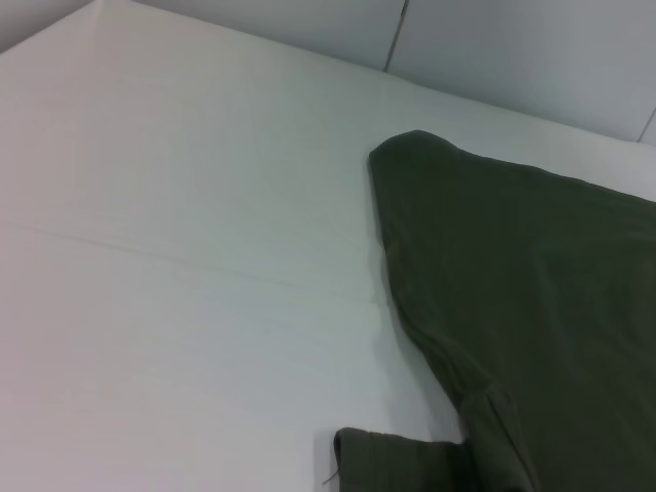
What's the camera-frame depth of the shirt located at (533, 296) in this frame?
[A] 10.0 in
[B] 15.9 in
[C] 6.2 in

B

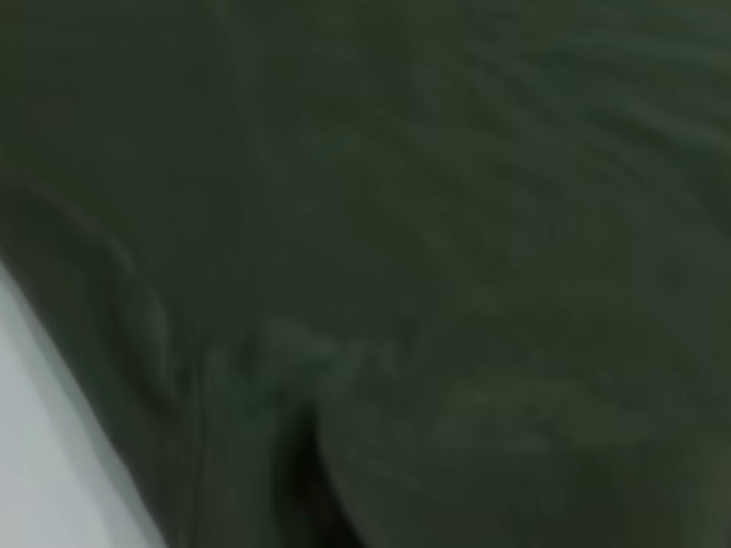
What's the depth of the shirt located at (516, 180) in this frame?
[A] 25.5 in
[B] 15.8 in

B

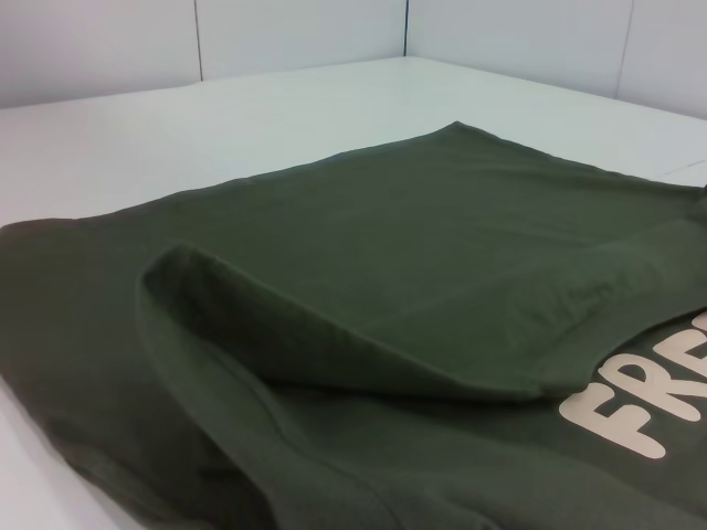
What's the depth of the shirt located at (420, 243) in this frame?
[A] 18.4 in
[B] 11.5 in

A

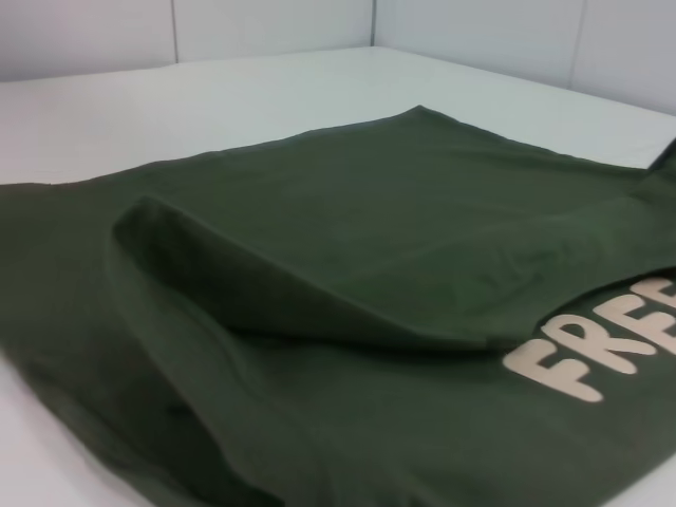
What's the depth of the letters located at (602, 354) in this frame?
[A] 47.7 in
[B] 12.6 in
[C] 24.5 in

B

